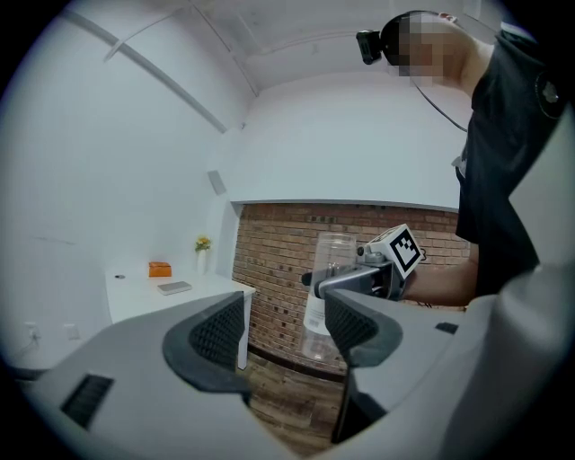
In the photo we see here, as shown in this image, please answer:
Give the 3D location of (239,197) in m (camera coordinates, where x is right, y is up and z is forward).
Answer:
(-0.423, 0.281, 1.139)

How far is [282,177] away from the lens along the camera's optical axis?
101.8 cm

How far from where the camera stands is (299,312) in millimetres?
960

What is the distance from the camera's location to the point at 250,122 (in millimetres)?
1291

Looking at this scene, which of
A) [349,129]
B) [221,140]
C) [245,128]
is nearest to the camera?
[349,129]

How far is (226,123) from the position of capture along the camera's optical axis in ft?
3.595

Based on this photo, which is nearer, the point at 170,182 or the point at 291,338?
the point at 170,182

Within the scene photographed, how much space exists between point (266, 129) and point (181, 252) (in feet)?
4.506

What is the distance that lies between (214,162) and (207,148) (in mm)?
159

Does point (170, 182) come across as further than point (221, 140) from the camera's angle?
No

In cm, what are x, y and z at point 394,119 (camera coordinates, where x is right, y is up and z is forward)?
(88.5, 90.3, 75.8)

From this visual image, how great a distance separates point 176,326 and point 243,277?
4.185 ft

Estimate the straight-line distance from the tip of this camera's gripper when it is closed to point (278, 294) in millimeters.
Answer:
1053

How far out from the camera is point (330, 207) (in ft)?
3.312

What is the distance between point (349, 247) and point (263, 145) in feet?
4.243

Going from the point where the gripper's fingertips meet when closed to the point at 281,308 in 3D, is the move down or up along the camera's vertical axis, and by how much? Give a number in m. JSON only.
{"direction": "down", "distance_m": 0.599}

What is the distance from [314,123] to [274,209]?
2.789 feet

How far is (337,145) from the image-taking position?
89.9cm

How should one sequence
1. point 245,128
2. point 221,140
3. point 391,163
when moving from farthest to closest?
point 245,128, point 221,140, point 391,163

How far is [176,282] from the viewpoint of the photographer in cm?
64.2

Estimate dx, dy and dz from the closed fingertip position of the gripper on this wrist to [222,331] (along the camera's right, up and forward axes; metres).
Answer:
(-0.044, -0.004, -0.049)

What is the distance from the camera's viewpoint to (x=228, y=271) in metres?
1.215

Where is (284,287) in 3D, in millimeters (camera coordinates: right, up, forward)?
(-26, -466, 1038)

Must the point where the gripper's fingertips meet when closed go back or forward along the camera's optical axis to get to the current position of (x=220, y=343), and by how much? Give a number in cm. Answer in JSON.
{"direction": "back", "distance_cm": 5.2}

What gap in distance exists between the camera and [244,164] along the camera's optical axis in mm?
1184

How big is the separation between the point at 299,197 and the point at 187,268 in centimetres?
107.2
